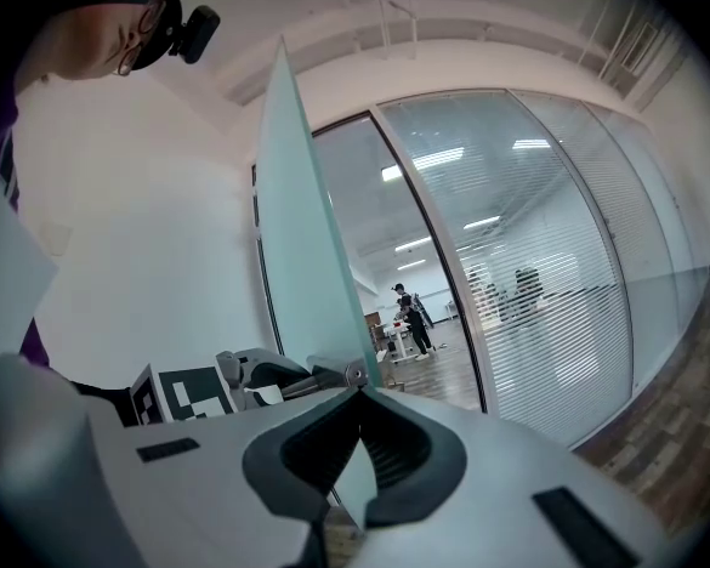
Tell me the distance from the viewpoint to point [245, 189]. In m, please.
1.066 m.
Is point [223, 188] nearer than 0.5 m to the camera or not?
No.
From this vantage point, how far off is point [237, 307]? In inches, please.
31.4 in.
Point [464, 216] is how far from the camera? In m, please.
0.743 m.
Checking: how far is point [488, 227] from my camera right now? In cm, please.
70.9 cm.
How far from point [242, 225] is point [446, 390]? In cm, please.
253.9 cm.
